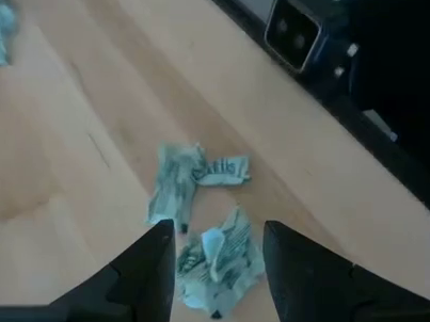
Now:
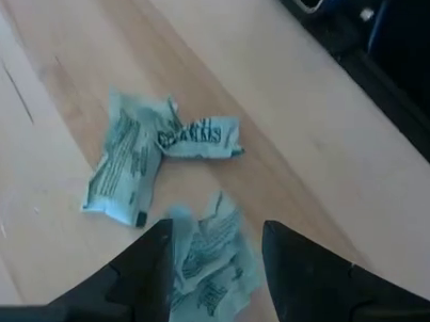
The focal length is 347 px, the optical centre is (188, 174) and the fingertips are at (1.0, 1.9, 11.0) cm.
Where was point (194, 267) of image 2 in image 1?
[221, 265]
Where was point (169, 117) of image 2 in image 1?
[198, 159]
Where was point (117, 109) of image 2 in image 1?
[164, 156]
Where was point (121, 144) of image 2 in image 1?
[168, 178]
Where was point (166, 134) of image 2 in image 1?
[198, 170]
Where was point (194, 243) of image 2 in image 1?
[222, 249]
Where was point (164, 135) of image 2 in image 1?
[196, 171]
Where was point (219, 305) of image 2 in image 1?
[235, 283]
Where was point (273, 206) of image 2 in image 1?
[275, 215]
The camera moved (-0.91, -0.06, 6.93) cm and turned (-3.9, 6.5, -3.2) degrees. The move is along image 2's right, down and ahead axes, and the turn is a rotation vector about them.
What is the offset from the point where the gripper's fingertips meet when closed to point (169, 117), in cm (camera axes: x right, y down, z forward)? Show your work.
Same point in image 1: (198, 159)
Lens distortion: small, but the shift is too small to rely on once the turn is undone
Estimated depth: about 15.2 cm
Right of the camera = (x - centre x) * depth / focal length = (169 - 188) * 15.2 / 347 = -0.8 cm
Down from the camera = (y - centre y) * depth / focal length = (117 - 174) * 15.2 / 347 = -2.5 cm
From the fingertips = (right, down, depth) - fingertips = (-0.8, -2.5, 15.2) - (1.0, 1.9, 11.0) = (-1.8, -4.4, 4.2) cm
Between the fingers? no
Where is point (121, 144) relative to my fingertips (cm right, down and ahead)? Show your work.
Same point in image 1: (168, 178)
Lens distortion: small
Without the rotation = (168, 178) rotated by (3.9, -6.5, 3.2) degrees = (128, 152)
Shift in y = 152 - 144 = 8 px, too small to triangulate
Estimated depth: about 14.8 cm
Right of the camera = (x - centre x) * depth / focal length = (121 - 188) * 14.8 / 347 = -2.9 cm
Down from the camera = (y - centre y) * depth / focal length = (144 - 174) * 14.8 / 347 = -1.3 cm
From the fingertips = (right, down, depth) - fingertips = (-2.9, -1.3, 14.8) - (1.0, 1.9, 11.0) = (-3.9, -3.2, 3.8) cm
Between the fingers? no
